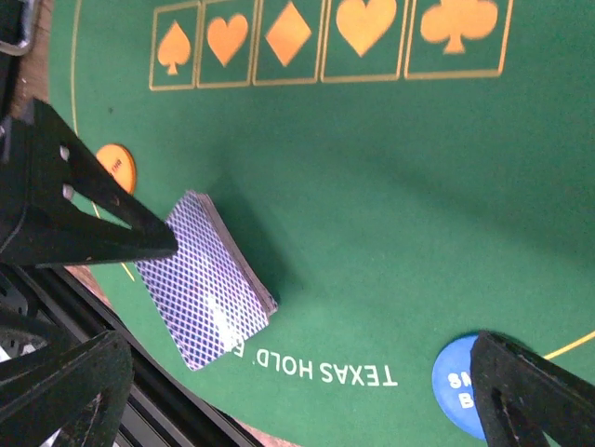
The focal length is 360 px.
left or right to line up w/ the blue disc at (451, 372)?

right

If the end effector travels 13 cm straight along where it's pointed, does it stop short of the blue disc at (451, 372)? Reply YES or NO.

NO

